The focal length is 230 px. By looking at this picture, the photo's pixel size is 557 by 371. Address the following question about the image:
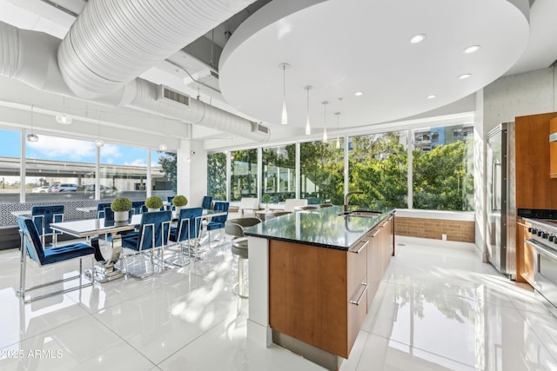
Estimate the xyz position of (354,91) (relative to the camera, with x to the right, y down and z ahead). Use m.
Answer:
(1.04, -1.29, 3.20)

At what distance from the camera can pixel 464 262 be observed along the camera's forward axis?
156 inches

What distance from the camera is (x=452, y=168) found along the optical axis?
4895 mm

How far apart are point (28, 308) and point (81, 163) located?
5.08 metres

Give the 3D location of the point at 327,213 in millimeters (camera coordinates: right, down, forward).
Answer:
(718, 407, 3410)

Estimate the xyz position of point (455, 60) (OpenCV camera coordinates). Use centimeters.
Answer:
(179, -127, 236)

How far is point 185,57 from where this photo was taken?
2834mm

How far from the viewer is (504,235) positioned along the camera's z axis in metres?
3.33

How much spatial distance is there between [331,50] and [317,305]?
225 cm

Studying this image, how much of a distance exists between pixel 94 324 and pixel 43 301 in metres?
1.04

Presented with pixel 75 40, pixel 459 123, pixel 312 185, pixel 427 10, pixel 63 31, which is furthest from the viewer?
pixel 312 185

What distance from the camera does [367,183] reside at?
573cm

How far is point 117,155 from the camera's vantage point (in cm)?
714

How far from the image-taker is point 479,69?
8.41 ft

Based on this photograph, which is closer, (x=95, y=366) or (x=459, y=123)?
(x=95, y=366)

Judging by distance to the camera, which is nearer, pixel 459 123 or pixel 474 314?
pixel 474 314

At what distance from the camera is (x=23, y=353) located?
1870mm

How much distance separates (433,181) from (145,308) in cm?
561

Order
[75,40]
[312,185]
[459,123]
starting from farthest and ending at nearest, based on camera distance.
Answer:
[312,185] > [459,123] > [75,40]

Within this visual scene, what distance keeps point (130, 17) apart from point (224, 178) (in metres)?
7.09

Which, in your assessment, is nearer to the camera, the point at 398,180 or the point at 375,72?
the point at 375,72

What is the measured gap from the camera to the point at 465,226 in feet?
15.2

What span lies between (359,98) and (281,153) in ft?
13.4
